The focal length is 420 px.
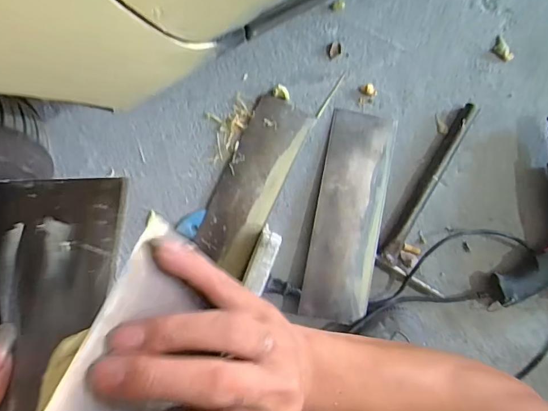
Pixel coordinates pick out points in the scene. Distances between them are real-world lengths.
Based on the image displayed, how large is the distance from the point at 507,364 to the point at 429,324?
138 millimetres

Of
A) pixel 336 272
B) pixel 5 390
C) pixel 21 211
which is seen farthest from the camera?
pixel 336 272

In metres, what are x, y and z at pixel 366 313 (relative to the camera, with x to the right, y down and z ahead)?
(0.137, 0.159, 0.607)

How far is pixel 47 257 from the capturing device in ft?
0.673

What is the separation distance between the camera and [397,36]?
633 mm

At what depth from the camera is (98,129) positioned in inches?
25.23

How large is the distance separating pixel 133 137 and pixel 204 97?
0.121m

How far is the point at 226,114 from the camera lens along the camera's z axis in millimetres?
639

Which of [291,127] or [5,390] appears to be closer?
[5,390]

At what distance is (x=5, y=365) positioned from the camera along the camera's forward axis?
0.637 ft

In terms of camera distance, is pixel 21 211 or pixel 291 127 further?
pixel 291 127

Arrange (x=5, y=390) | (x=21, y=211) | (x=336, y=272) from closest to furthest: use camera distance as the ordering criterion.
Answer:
(x=5, y=390)
(x=21, y=211)
(x=336, y=272)

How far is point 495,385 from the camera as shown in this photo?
326mm

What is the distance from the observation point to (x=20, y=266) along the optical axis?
0.682 ft

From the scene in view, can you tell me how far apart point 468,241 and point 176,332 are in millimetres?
565

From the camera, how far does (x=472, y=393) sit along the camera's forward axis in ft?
1.023

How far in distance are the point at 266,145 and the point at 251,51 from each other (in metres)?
0.145

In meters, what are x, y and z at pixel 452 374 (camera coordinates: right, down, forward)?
(0.139, 0.131, 0.315)

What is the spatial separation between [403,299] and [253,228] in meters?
0.252

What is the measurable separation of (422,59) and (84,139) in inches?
20.52

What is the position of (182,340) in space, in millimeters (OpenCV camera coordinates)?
(-39, 59, 183)

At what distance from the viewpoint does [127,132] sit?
640 mm

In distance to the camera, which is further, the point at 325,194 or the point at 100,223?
the point at 325,194
